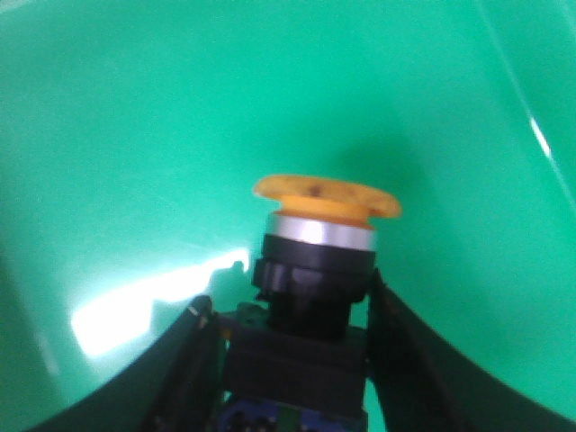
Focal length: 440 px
Point <251, 183> appears at a camera distance of 16cm.
In this image, point <287, 112> is behind point <238, 330> by roughly 7cm.
The distance between the lens and point <239, 74> is 16cm.
From where the picture was taken, point <549, 265> is about 17cm away.
Point <173, 139> has a depth from the camera of 16cm.
The z-distance from the camera to point <542, 352> is 16cm.
